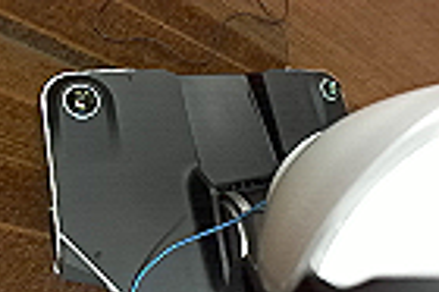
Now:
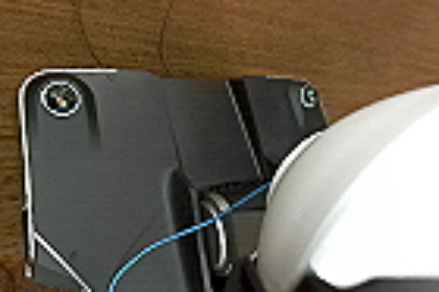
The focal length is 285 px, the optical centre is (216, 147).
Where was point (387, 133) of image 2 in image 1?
on the gripper
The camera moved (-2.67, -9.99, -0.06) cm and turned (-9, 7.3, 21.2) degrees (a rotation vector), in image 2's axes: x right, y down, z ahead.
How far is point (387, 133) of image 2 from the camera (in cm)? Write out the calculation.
In image 1: it moves with the camera, so can't triangulate
Depth by eye ~ 11.1 cm
